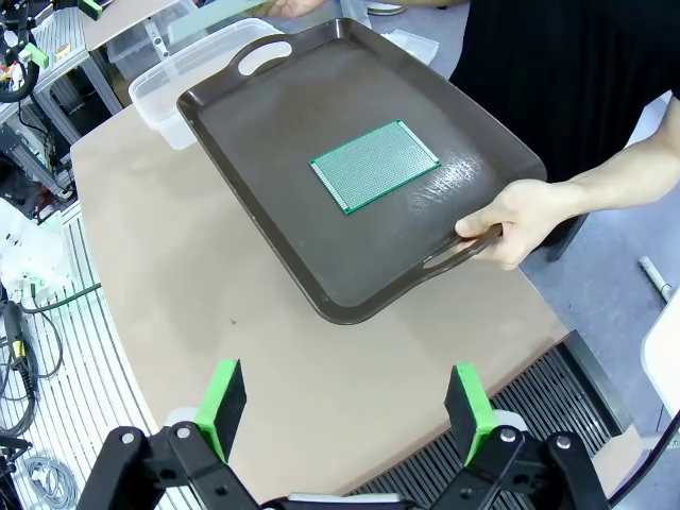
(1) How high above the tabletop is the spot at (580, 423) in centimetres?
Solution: Its height is 2.1 centimeters.
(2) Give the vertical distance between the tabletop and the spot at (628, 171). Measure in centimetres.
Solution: Its height is 23.3 centimeters.
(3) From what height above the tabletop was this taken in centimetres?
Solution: It's 53.4 centimeters up.
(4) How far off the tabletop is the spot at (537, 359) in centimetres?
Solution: It's 1.9 centimeters up.
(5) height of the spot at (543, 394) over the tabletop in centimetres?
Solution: It's 2.2 centimeters up.
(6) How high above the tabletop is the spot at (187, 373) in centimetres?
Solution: It's 0.0 centimeters up.
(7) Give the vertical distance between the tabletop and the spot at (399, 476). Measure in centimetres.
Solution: Its height is 1.9 centimeters.
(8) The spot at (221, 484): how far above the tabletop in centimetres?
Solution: Its height is 44.9 centimeters.
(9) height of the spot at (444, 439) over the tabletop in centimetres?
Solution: Its height is 2.1 centimeters.
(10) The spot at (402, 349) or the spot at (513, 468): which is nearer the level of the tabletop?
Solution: The spot at (402, 349) is lower.
